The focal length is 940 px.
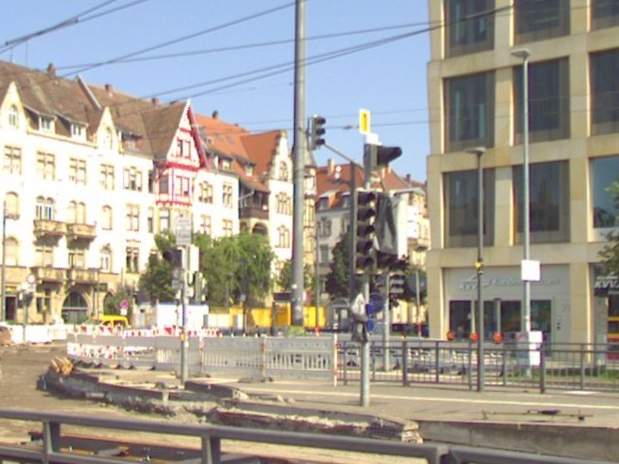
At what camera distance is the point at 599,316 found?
35421 mm

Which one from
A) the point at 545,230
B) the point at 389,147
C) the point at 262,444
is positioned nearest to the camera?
the point at 262,444

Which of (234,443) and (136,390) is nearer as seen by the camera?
(234,443)

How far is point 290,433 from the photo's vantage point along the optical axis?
1622 centimetres

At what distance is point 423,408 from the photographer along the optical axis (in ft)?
51.1

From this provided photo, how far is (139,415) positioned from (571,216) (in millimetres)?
21199

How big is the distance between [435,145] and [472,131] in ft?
4.95

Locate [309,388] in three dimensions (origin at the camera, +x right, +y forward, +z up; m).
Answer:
(-0.05, 19.74, -3.20)

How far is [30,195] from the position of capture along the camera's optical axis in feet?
235

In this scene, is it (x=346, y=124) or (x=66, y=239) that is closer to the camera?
(x=346, y=124)

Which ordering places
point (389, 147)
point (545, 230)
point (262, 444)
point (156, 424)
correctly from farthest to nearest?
1. point (545, 230)
2. point (156, 424)
3. point (389, 147)
4. point (262, 444)

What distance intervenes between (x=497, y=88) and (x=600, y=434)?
26.4 m

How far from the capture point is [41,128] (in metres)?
73.2

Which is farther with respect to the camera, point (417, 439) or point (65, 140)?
point (65, 140)

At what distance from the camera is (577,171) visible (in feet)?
118

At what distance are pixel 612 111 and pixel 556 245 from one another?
4972 millimetres

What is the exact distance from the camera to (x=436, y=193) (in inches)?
1533

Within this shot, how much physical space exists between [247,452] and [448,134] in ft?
86.8

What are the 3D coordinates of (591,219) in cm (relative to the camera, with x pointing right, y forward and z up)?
(987, 3587, 38)

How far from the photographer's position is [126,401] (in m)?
20.4

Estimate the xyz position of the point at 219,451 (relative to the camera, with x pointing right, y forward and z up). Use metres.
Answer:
(-1.40, 14.24, -3.28)

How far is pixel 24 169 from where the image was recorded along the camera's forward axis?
71.2 metres

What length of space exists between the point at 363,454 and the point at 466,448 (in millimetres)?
1506
